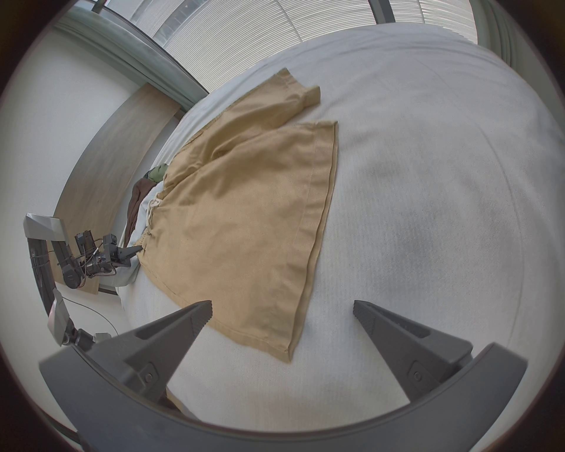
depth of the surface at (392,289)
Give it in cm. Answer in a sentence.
The z-distance from the camera to the surface at (392,289) is 8.2 cm.
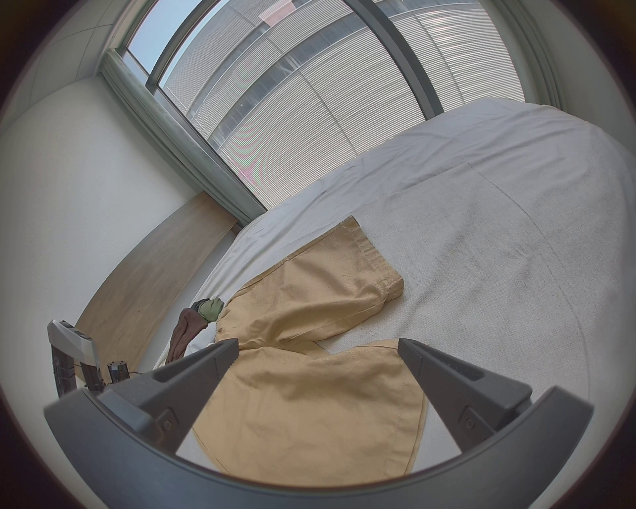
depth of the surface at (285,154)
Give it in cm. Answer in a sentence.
The z-distance from the camera to the surface at (285,154) is 110.4 cm.
